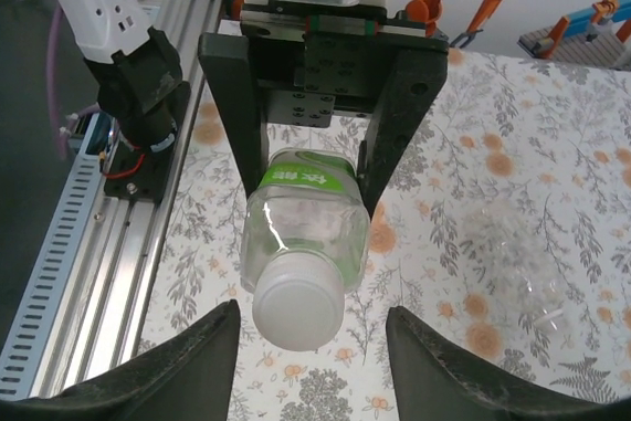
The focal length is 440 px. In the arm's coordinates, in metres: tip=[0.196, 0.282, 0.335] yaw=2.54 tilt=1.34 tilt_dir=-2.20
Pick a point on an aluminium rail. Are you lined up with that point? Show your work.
Aluminium rail: at (82, 272)
Where the gripper would land if lowered straight down: (311, 316)
Gap right in the image ≈ -0.228 m
Gap up in the image ≈ 0.154 m
Image right, in the arm's axes = (cos(yaw), sin(yaw)) = (cos(2.54), sin(2.54)) = (-0.824, 0.566)
Image up, in the arm's axes = (-sin(yaw), cos(yaw)) = (-0.566, -0.824)
Move = gap right × image right + gap up × image up = -0.228 × (-0.824, 0.566) + 0.154 × (-0.566, -0.824) = (0.101, -0.256) m
Goal = tip + move = (0.196, 0.282) + (0.101, -0.256) = (0.297, 0.026) m
Length of the move = √(0.101² + (-0.256)²) = 0.275 m
Lined up (within 0.02 m)? 0.275 ≥ 0.02, so no
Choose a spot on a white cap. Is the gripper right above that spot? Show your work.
White cap: at (298, 304)
Where the gripper would land if lowered straight down: (311, 316)
Gap right in the image ≈ -0.005 m
Gap up in the image ≈ 0.004 m
Image right, in the arm's axes = (cos(yaw), sin(yaw)) = (cos(2.54), sin(2.54)) = (-0.824, 0.566)
Image up, in the arm's axes = (-sin(yaw), cos(yaw)) = (-0.566, -0.824)
Move = gap right × image right + gap up × image up = -0.005 × (-0.824, 0.566) + 0.004 × (-0.566, -0.824) = (0.002, -0.006) m
Goal = tip + move = (0.196, 0.282) + (0.002, -0.006) = (0.198, 0.276) m
Length of the move = √(0.002² + (-0.006)²) = 0.006 m
Lined up (within 0.02 m)? 0.006 < 0.02, so yes
